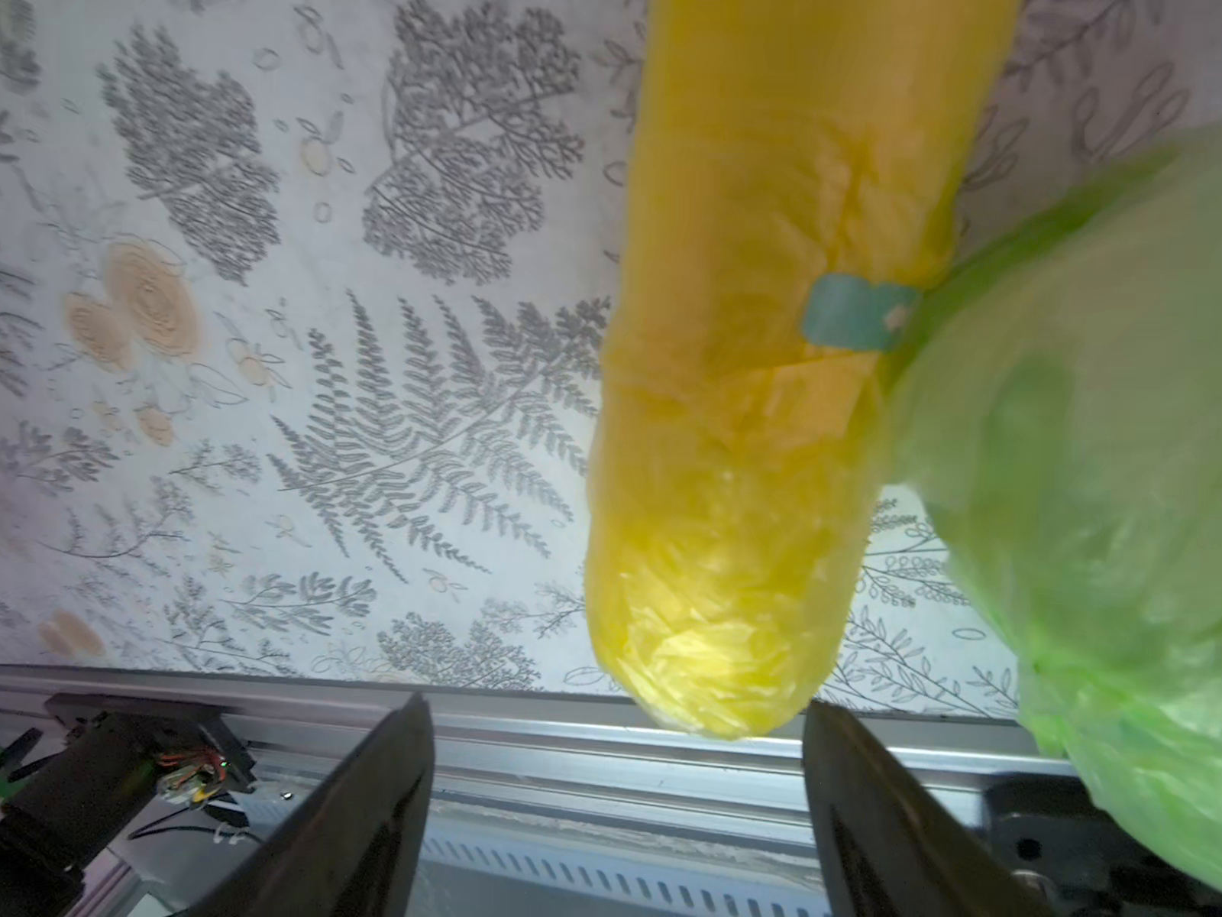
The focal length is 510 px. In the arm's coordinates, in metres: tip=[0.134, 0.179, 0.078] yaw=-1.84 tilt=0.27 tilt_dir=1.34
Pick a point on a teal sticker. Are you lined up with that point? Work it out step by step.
Teal sticker: pixel (859, 313)
Spot straight below the gripper: (637, 663)
Offset right in the picture ≈ 0.032 m
Offset up in the picture ≈ 0.070 m
Picture right, in the arm's axes = (cos(yaw), sin(yaw)) = (cos(-1.84), sin(-1.84)) = (-0.266, -0.964)
Picture up, in the arm's axes = (-sin(yaw), cos(yaw)) = (0.964, -0.266)
Move = offset right × picture right + offset up × picture up = 0.032 × (-0.266, -0.964) + 0.070 × (0.964, -0.266) = (0.059, -0.049) m
Target = tip + move = (0.134, 0.179) + (0.059, -0.049) = (0.193, 0.130) m
Distance to move = √(0.059² + (-0.049)²) = 0.077 m
Lined up (within 0.02 m)? 0.077 ≥ 0.02, so no
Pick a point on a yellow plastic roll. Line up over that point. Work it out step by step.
Yellow plastic roll: pixel (808, 112)
Spot straight below the gripper: (637, 663)
Offset right in the picture ≈ 0.020 m
Offset up in the picture ≈ 0.095 m
Picture right, in the arm's axes = (cos(yaw), sin(yaw)) = (cos(-1.84), sin(-1.84)) = (-0.266, -0.964)
Picture up, in the arm's axes = (-sin(yaw), cos(yaw)) = (0.964, -0.266)
Move = offset right × picture right + offset up × picture up = 0.020 × (-0.266, -0.964) + 0.095 × (0.964, -0.266) = (0.086, -0.045) m
Target = tip + move = (0.134, 0.179) + (0.086, -0.045) = (0.220, 0.134) m
Distance to move = √(0.086² + (-0.045)²) = 0.097 m
Lined up already (within 0.02 m)? 0.097 ≥ 0.02, so no
